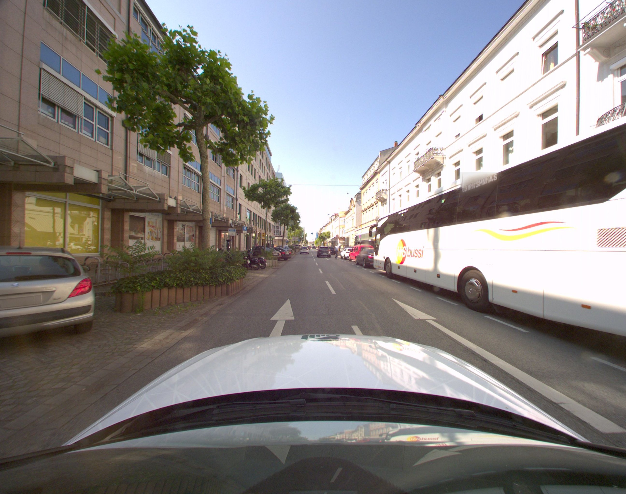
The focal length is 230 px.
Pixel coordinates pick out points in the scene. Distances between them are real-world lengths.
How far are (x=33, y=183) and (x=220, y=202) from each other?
863 inches

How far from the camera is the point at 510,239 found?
4.85 metres

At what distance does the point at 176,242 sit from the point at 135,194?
408 inches

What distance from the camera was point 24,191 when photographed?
926 centimetres

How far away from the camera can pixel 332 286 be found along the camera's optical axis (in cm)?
899

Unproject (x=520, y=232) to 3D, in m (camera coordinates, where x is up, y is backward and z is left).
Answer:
(0.26, -4.62, -4.01)

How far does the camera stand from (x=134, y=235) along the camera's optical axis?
51.7 feet

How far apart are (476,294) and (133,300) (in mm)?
8459

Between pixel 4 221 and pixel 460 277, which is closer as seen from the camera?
pixel 460 277

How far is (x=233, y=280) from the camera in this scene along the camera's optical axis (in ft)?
24.4

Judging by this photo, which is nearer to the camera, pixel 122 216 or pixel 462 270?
pixel 462 270

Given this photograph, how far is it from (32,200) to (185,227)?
1178 cm

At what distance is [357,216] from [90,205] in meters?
53.4

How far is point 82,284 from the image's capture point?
394 centimetres

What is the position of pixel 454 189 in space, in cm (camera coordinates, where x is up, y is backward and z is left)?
(163, -688, -403)

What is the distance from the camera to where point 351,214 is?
6767cm

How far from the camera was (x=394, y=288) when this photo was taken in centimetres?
873

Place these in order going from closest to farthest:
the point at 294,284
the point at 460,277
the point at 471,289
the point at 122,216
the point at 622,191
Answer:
1. the point at 622,191
2. the point at 471,289
3. the point at 460,277
4. the point at 294,284
5. the point at 122,216

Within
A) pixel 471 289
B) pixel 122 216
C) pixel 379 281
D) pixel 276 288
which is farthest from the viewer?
pixel 122 216

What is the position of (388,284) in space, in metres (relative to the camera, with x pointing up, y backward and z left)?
(-1.58, -9.52, -2.88)

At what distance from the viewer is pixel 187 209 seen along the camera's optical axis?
54.1 feet

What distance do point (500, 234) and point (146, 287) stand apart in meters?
8.20

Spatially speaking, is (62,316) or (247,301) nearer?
(62,316)
